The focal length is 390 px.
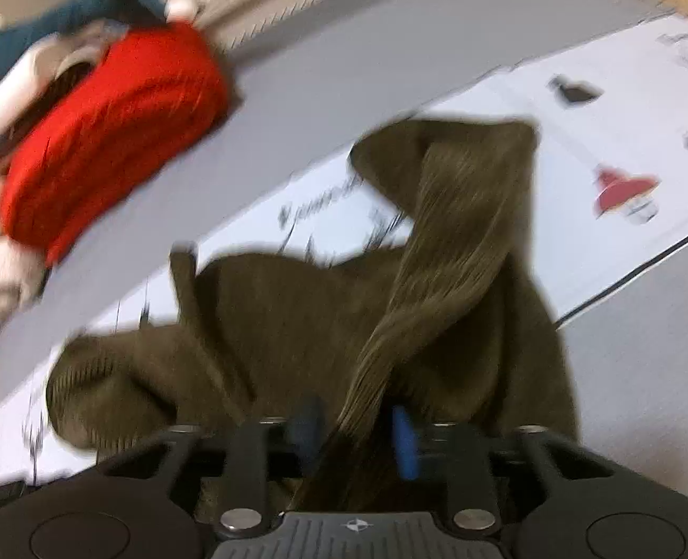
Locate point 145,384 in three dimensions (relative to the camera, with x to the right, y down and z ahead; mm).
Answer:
(-165, 84, 289)

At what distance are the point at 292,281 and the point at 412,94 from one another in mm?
348

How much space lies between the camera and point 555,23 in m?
0.469

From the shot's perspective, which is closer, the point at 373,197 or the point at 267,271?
the point at 267,271

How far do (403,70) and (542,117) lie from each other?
0.247m

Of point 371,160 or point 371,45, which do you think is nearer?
point 371,160

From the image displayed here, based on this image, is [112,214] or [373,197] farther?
[112,214]

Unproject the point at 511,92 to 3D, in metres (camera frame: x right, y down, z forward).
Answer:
(0.201, -0.234, 0.416)

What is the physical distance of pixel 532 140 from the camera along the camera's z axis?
1.150 ft

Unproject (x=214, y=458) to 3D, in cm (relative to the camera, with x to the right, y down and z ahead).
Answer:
(-2.9, 3.9, 7.9)

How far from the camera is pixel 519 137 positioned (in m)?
0.346

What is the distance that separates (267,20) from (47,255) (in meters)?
0.883

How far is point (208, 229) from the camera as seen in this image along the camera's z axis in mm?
522

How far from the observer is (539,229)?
309 mm

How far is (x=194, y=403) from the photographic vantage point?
9.83 inches

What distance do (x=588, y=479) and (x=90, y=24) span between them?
101.1 cm

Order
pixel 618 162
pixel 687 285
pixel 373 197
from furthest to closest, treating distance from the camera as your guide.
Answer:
1. pixel 373 197
2. pixel 618 162
3. pixel 687 285

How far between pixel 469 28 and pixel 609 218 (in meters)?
0.449

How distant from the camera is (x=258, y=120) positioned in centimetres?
63.3

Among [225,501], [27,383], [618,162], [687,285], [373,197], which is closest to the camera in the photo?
[225,501]

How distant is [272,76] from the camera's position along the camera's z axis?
732 millimetres

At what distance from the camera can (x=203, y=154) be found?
662mm

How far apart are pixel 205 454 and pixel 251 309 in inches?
8.29
